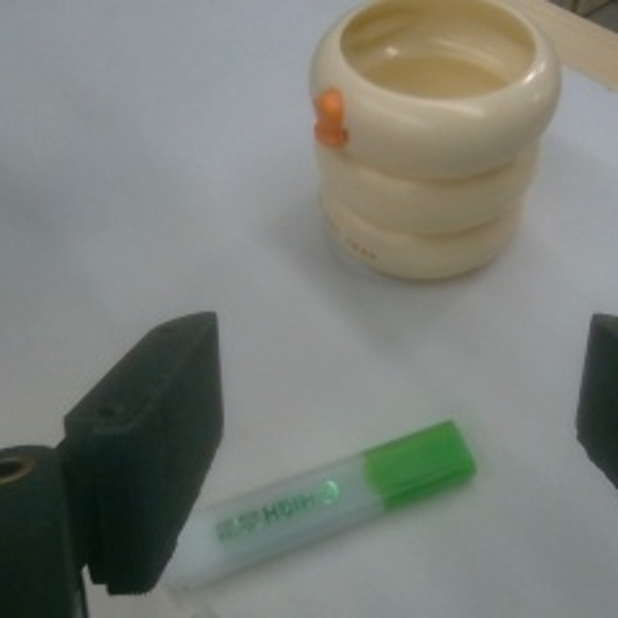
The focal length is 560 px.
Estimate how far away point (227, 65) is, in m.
0.386
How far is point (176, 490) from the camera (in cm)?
7.7
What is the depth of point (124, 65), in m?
0.387
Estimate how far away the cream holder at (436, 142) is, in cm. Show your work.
Real span ≈ 8.7 cm
Edges: (318, 140), (539, 140)
Span in the image = 539 - 318 = 221 px
Distance from the camera = focal length × real span / span in the image = 560 × 8.7 / 221 = 22.0 cm
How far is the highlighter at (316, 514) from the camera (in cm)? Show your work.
Real span ≈ 2.4 cm
Edges: (301, 474), (325, 537)
Span in the image = √((325 - 301)² + (537 - 474)²) = 67 px
Distance from the camera = focal length × real span / span in the image = 560 × 2.4 / 67 = 20.1 cm
